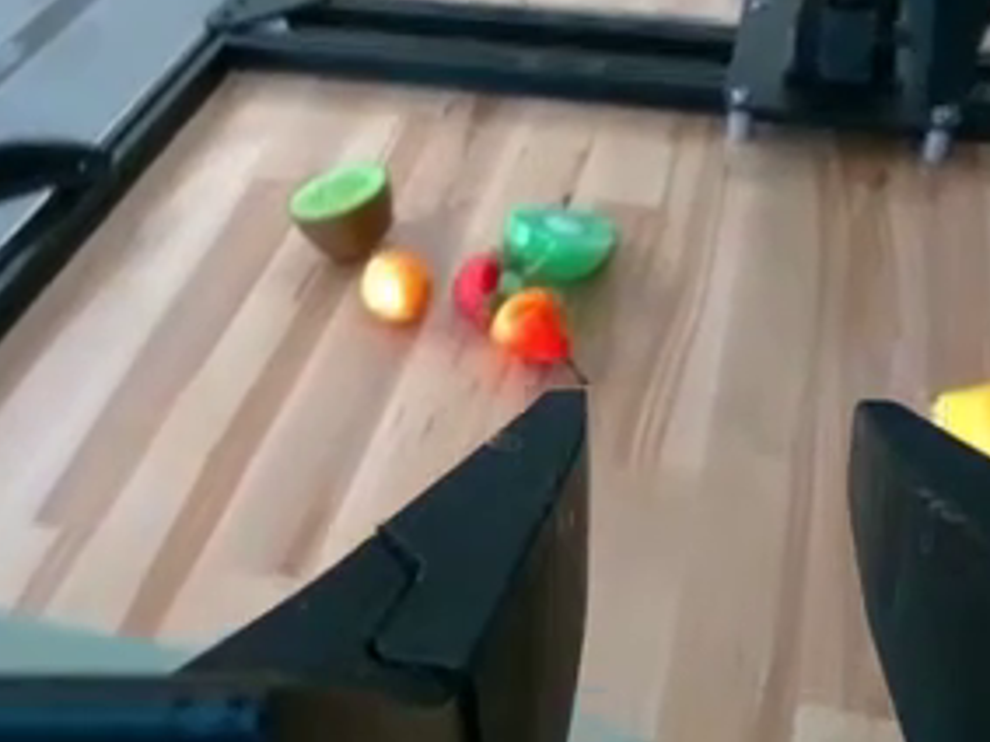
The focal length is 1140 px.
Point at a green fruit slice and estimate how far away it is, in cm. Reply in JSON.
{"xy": [334, 194], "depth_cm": 53.9}
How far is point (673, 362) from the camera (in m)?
0.496
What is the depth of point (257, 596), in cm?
40.7
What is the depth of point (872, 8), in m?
0.597
